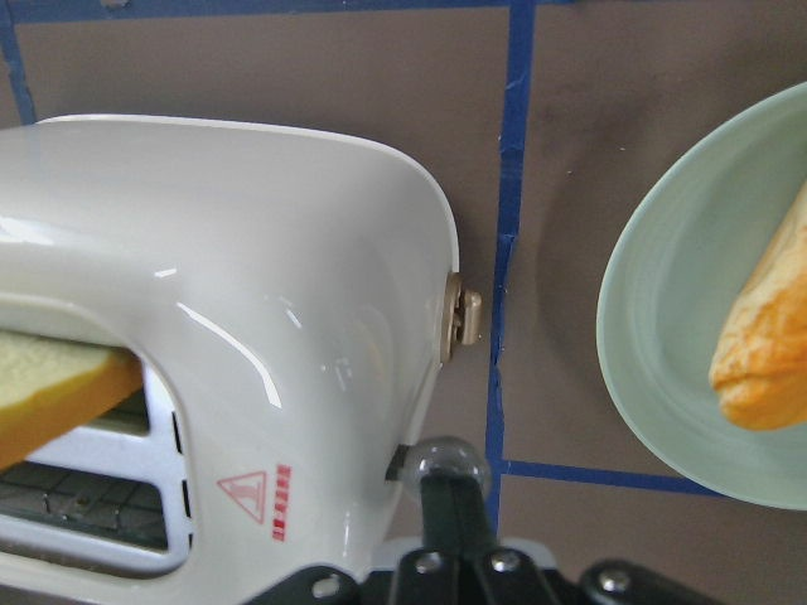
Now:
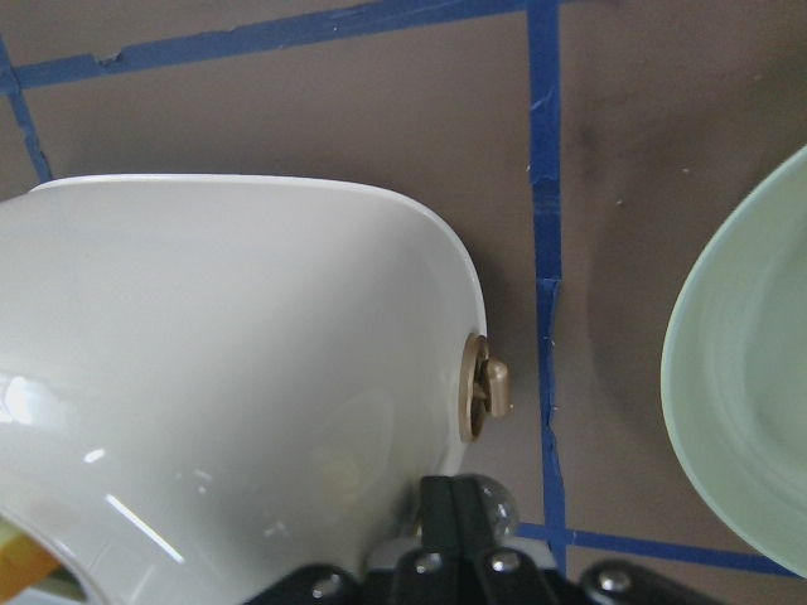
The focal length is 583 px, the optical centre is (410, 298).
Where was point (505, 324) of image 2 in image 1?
[469, 273]
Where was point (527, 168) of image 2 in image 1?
[499, 138]
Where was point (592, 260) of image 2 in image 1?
[544, 220]
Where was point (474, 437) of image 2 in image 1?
[449, 360]
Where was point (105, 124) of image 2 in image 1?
[102, 66]
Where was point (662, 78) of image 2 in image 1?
[611, 73]
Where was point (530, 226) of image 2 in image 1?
[496, 188]
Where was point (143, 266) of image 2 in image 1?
[197, 177]
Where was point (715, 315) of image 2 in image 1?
[639, 267]
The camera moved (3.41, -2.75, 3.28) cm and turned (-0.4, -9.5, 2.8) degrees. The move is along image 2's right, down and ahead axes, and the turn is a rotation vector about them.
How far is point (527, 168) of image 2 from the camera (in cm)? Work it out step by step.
Same point in image 1: (499, 138)
Lens distortion: small
Without the rotation = (499, 138) rotated by (0.4, 9.5, -2.8) degrees = (593, 120)
Disparity in x = 593 - 527 = 66 px
Pixels from centre = 593 - 410 = 183 px
Depth = (focal length * move right - pixels from centre * move ahead) / disparity = (583 * 3.41 - 183 * 3.28) / 66 = (1988.03 - 600.24) / 66 = 1387.79 / 66 = 21.0 cm
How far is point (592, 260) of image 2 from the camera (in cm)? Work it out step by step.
Same point in image 1: (544, 220)
Lens distortion: small
Without the rotation = (544, 220) rotated by (0.4, 9.5, -2.8) degrees = (647, 202)
Disparity in y = 202 - 260 = -58 px
Pixels from centre = 202 - 298 = -96 px
Depth = (focal length * move down - pixels from centre * move ahead) / disparity = (583 * (-2.75) - (-96) * 3.28) / (-58) = (-1603.25 - (-314.88)) / (-58) = -1288.37 / (-58) = 22.2 cm
